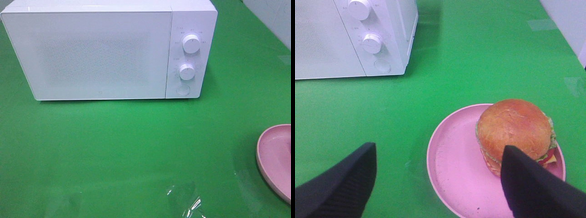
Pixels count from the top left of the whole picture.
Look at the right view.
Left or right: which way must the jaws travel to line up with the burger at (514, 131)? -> right
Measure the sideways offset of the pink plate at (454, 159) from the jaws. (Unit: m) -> right: 0.027 m
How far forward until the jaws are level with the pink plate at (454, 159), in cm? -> 21.1 cm
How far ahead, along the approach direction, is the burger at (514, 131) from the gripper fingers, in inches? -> 5.9 in
